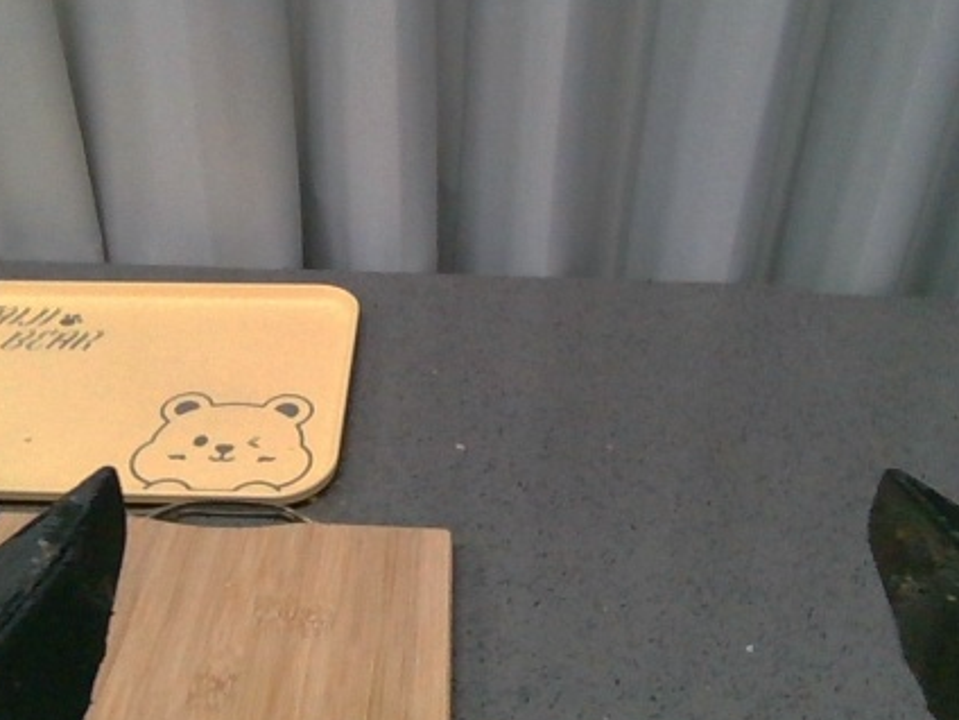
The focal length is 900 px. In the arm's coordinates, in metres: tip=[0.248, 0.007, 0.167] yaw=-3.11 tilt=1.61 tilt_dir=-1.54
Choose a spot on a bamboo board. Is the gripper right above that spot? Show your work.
Bamboo board: at (256, 687)
Spot straight below the gripper: below the picture
Error right in the picture ~ -0.077 m
Error up in the picture ~ 0.179 m
Picture right, in the arm's axes = (cos(yaw), sin(yaw)) = (cos(-3.11), sin(-3.11)) = (-1.000, -0.032)
Picture up, in the arm's axes = (-sin(yaw), cos(yaw)) = (0.032, -1.000)
Move = error right * picture right + error up * picture up = -0.077 * (-1.000, -0.032) + 0.179 * (0.032, -1.000) = (0.083, -0.177) m
New position = tip + move = (0.248, 0.007) + (0.083, -0.177) = (0.331, -0.170) m
Distance to move = sqrt(0.083**2 + (-0.177)**2) = 0.195 m
Lined up (within 0.02 m)? 0.195 >= 0.02, so no
